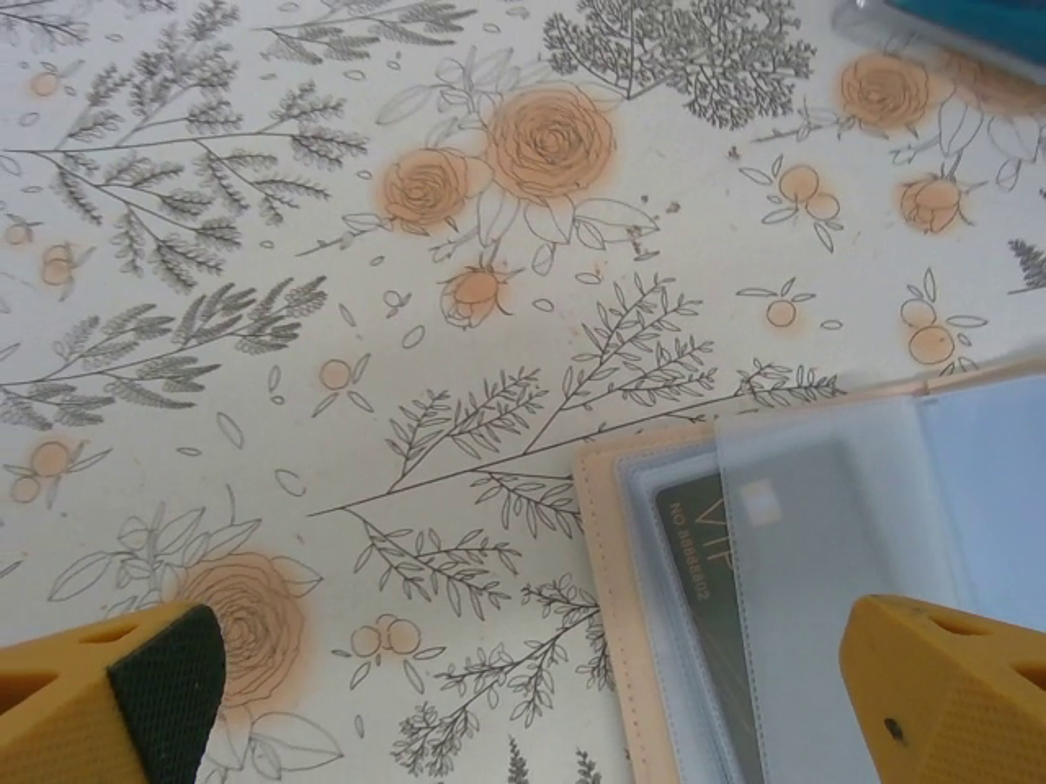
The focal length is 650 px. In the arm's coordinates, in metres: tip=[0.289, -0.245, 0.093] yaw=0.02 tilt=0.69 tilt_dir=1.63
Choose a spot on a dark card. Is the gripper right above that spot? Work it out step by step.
Dark card: at (719, 557)
Spot straight below the gripper: (542, 593)
Offset right in the picture ~ 0.046 m
Offset up in the picture ~ 0.009 m
Picture right, in the arm's axes = (cos(yaw), sin(yaw)) = (cos(0.02), sin(0.02)) = (1.000, 0.020)
Picture up, in the arm's axes = (-sin(yaw), cos(yaw)) = (-0.020, 1.000)
Move = offset right * picture right + offset up * picture up = 0.046 * (1.000, 0.020) + 0.009 * (-0.020, 1.000) = (0.046, 0.010) m
New position = tip + move = (0.289, -0.245) + (0.046, 0.010) = (0.335, -0.235) m
Length of the move = sqrt(0.046**2 + 0.010**2) = 0.047 m
Lined up (within 0.02 m)? 0.047 >= 0.02, so no
